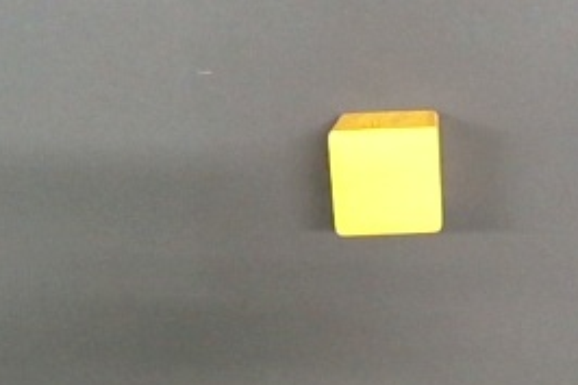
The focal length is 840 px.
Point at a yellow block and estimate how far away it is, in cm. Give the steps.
Location: (383, 153)
Endpoints: (332, 176), (440, 171)
Apparent size = sqrt((440 - 332)^2 + (176 - 171)^2) = 108 px
Real size: about 5.0 cm
Distance from the camera = focal length * real size / apparent size = 840 * 5.0 / 108 = 38.9 cm
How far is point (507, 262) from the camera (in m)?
0.449
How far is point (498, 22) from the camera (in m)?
0.416
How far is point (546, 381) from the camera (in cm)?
46.6
